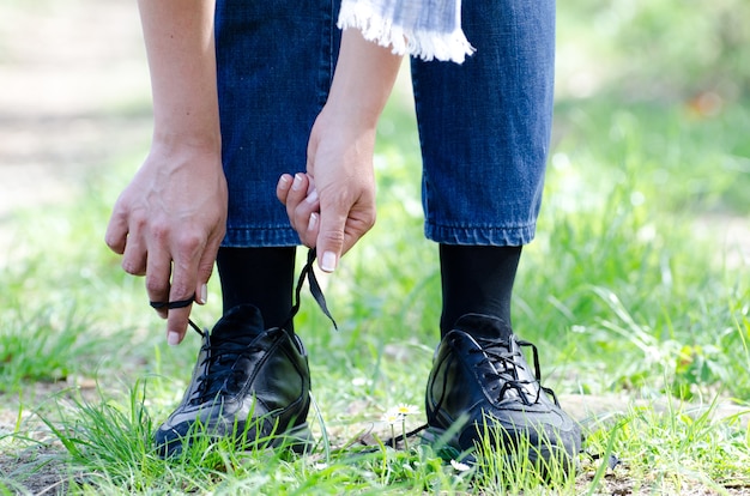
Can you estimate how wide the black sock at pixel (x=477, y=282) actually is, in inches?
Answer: I'd say 4 inches.
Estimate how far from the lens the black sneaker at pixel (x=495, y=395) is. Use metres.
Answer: It's about 1.17 metres away.
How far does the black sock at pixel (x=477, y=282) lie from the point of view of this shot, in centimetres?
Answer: Maybe 121 centimetres.
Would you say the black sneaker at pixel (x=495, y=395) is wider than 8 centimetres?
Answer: Yes
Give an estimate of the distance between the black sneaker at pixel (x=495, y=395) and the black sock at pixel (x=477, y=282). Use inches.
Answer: 4 inches or so.
